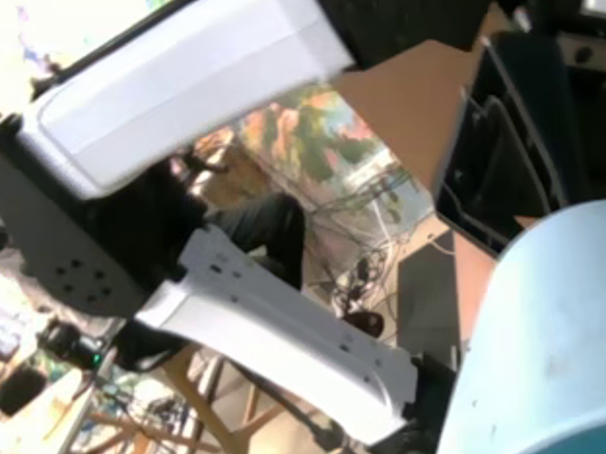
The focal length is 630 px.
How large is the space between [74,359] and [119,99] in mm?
1538

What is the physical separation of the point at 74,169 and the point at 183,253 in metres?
0.085

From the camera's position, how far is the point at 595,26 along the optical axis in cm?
18.8

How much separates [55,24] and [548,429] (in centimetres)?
282.4

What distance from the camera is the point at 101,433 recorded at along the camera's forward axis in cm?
275.5

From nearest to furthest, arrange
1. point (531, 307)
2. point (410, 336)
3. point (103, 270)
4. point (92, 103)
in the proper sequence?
1. point (531, 307)
2. point (92, 103)
3. point (103, 270)
4. point (410, 336)

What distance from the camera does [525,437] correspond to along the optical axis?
0.197ft

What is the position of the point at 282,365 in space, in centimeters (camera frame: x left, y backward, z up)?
(1.3, -44.4, -9.7)

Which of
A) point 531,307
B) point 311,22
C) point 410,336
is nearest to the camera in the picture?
point 531,307

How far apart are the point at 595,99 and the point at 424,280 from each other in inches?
87.66

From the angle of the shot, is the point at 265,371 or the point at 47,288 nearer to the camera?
the point at 47,288

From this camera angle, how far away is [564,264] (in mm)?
97

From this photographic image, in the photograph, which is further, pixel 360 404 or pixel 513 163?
pixel 360 404

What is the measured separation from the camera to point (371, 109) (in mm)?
919

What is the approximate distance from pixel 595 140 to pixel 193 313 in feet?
0.956

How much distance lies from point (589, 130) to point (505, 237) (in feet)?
0.181

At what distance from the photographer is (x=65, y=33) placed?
103.25 inches

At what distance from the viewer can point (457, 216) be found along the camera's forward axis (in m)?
0.199

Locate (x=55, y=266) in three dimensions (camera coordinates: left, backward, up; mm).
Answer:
(140, -396, -24)

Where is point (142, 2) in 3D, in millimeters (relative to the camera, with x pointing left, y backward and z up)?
(566, -2500, 816)

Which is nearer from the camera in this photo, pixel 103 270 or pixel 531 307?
pixel 531 307

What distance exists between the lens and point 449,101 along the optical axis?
34.18 inches

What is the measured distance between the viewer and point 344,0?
26.4 centimetres
